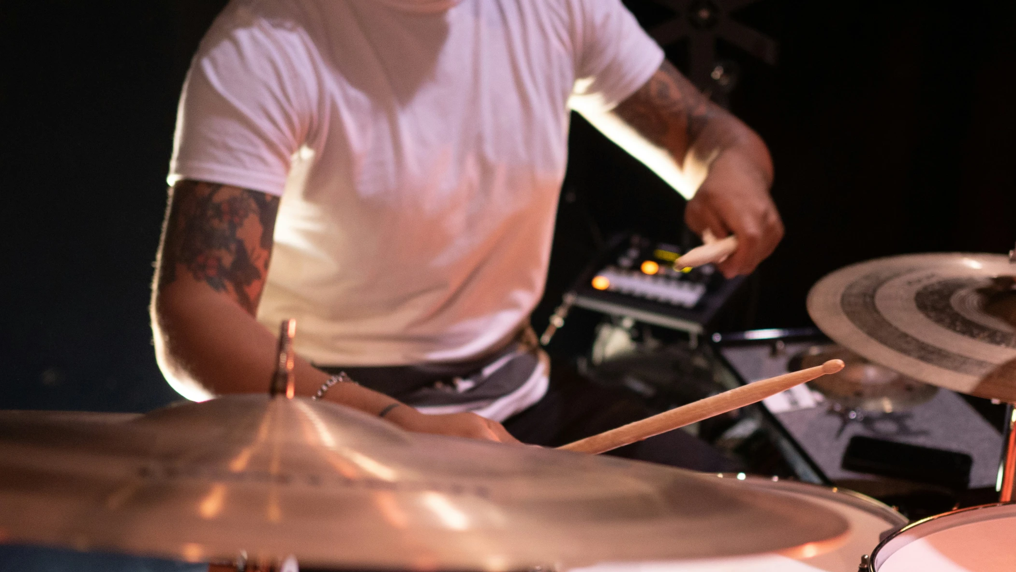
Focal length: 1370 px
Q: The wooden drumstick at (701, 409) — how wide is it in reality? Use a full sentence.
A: The estimated width of the wooden drumstick at (701, 409) is 13 millimetres.
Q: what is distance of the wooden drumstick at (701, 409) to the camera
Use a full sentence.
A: The wooden drumstick at (701, 409) is at a depth of 1009 millimetres.
